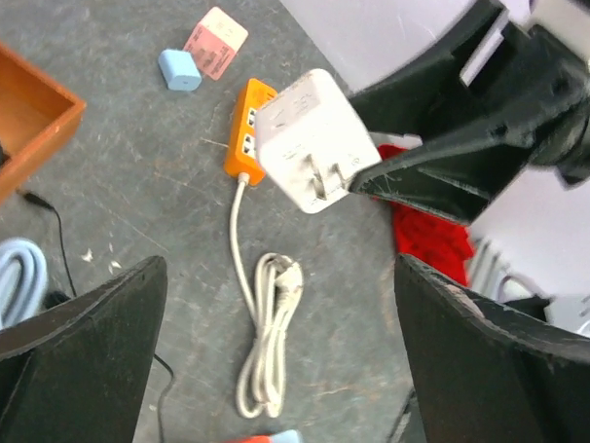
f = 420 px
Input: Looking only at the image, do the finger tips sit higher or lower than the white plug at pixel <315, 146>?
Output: lower
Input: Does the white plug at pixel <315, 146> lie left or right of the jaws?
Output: right
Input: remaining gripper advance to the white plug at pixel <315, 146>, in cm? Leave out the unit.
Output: 9.0
